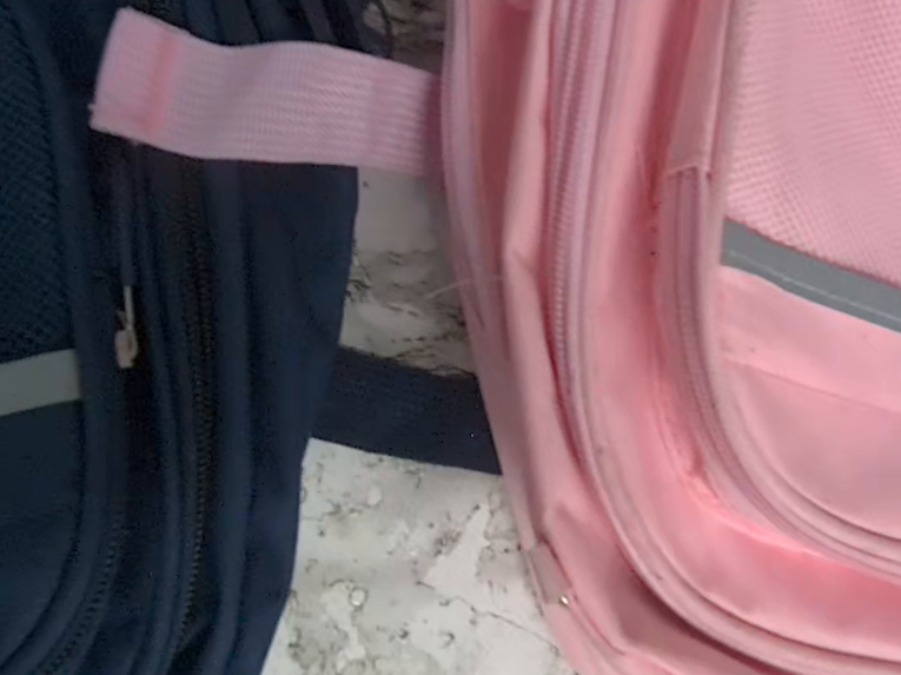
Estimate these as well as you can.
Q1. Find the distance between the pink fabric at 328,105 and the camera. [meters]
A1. 0.176 meters

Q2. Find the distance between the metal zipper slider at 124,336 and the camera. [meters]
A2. 0.160 meters

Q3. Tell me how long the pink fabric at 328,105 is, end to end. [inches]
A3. 2.9 inches

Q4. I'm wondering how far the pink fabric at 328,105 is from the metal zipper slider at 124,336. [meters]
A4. 0.063 meters

